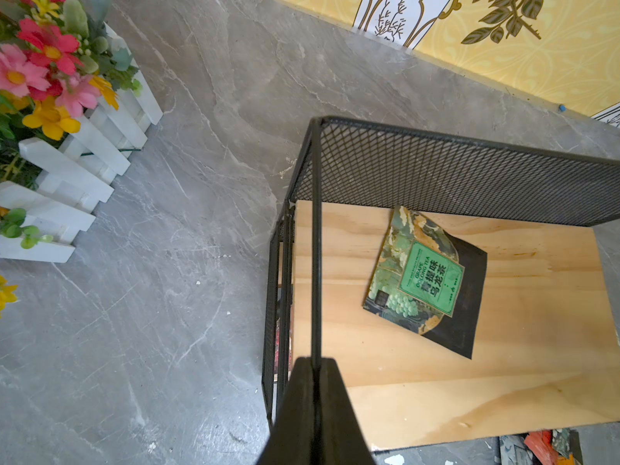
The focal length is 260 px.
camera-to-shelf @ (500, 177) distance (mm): 160
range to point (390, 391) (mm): 171
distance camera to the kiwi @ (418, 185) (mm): Not in view
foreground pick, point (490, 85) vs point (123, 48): point (123, 48)
